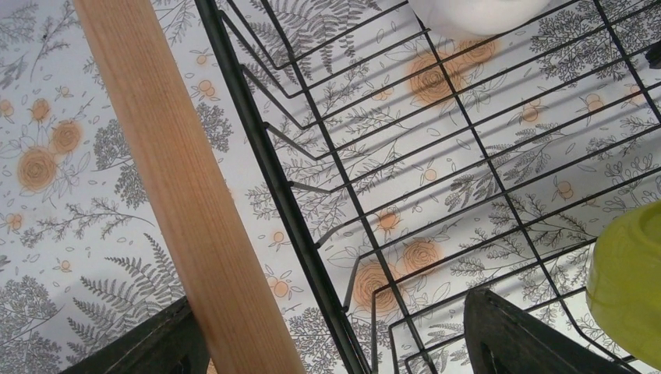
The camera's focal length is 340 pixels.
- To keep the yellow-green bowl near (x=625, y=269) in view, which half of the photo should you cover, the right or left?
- left
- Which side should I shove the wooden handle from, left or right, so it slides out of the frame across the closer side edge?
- right
